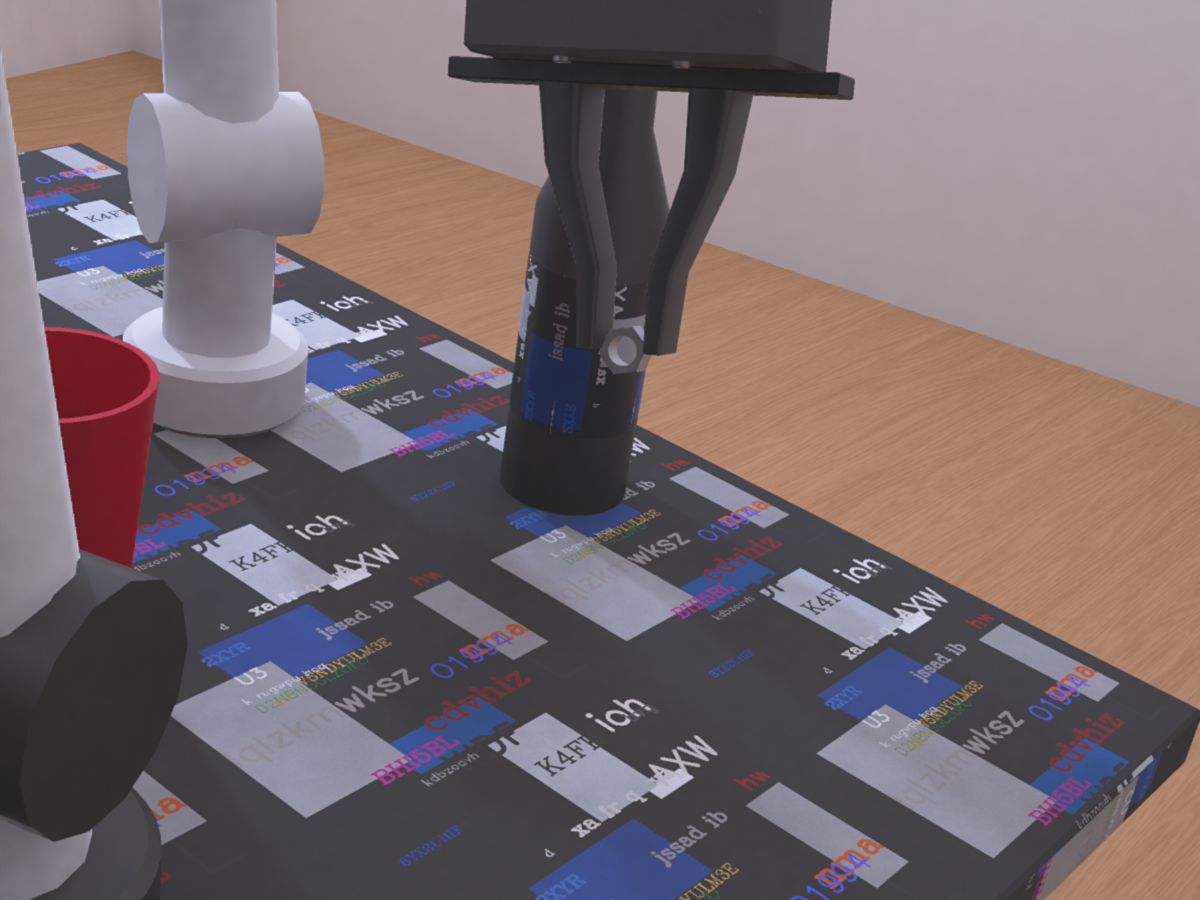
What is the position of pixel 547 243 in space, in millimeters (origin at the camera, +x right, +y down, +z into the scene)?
(-23, -89, 764)

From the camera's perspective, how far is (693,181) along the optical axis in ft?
1.576

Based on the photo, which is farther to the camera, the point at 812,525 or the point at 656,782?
the point at 812,525

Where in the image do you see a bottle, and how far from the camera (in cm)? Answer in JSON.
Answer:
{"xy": [561, 380], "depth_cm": 78.3}

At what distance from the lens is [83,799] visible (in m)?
0.484

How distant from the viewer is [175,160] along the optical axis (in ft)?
2.513

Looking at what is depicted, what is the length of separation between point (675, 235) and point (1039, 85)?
119.78 inches

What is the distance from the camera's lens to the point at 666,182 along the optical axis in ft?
12.545

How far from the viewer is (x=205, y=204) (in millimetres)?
780

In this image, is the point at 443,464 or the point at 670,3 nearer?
the point at 670,3

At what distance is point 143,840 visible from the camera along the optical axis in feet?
1.748

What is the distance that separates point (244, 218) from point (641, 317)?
0.602 ft

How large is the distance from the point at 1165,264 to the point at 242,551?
2894 millimetres

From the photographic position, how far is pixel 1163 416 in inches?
131.56

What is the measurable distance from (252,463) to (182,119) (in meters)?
0.158

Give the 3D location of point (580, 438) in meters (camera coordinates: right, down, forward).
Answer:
(-0.009, -0.005, 0.795)

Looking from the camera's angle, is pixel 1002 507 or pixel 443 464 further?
pixel 1002 507

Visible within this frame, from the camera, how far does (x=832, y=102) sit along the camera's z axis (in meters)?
3.570
